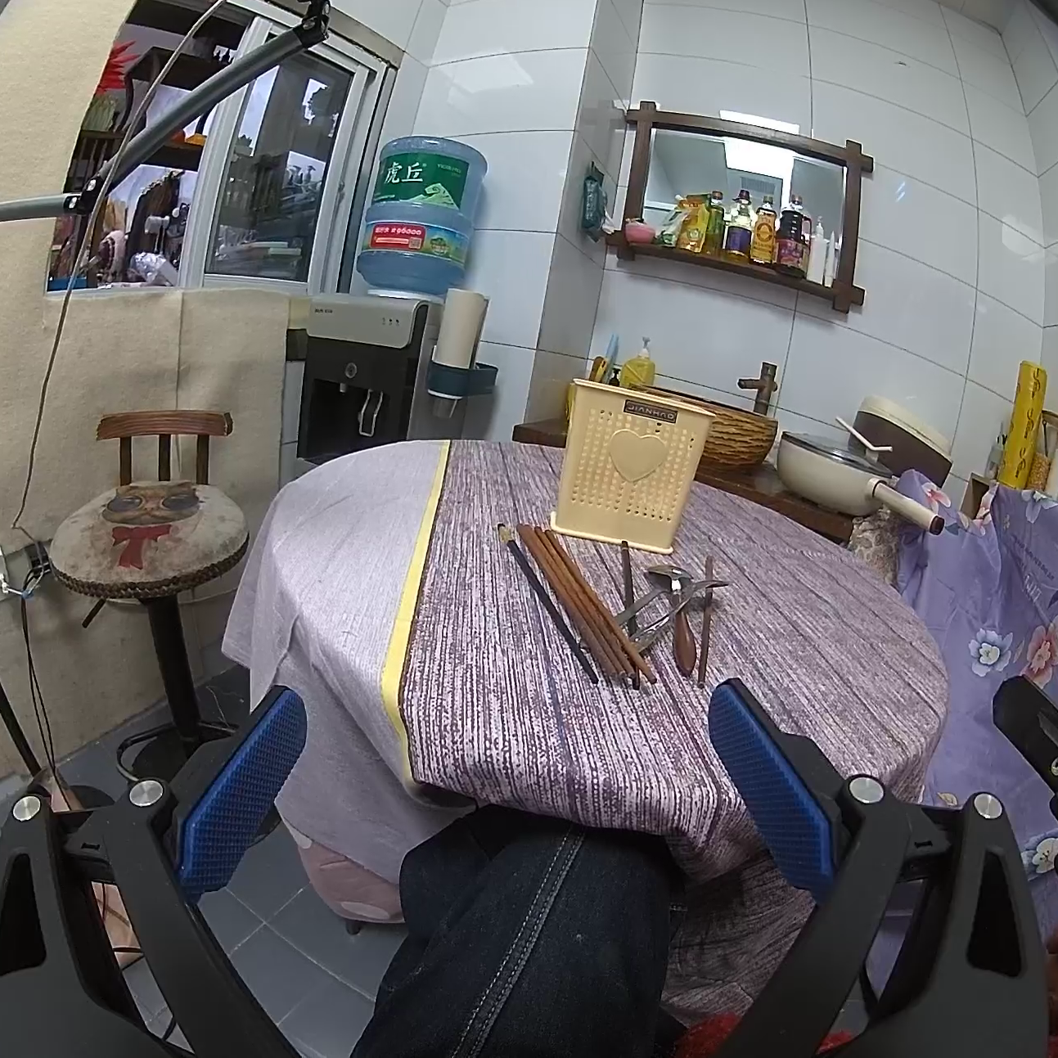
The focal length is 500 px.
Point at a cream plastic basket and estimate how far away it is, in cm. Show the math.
Location: (635, 446)
Edge pixels: (565, 454), (692, 480)
Size in the image = √((692 − 565)² + (480 − 454)²) = 130 px
Actual size ≈ 13.2 cm
Depth = focal length × actual size ÷ size in the image = 500 × 13.2 ÷ 130 = 50.8 cm
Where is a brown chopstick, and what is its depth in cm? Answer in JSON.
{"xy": [608, 620], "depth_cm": 34.3}
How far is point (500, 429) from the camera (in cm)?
123.9
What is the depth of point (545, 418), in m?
1.307
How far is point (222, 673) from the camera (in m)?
1.065
